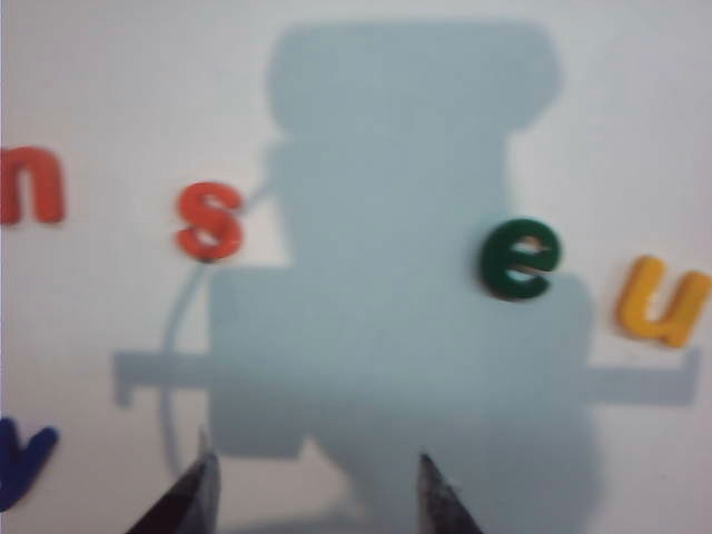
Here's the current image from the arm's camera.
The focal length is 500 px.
Input: The yellow letter located at <673, 328> — left of the gripper or not?
Output: no
Input: What depth does the camera see the yellow letter located at <673, 328> at in centimeters?
Output: 15.1 centimeters
